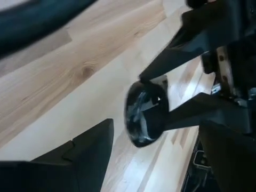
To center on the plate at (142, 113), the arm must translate left.
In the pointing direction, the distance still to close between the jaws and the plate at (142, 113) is 1.1 centimetres.
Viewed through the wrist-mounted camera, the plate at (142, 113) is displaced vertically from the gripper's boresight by 0.5 centimetres up.
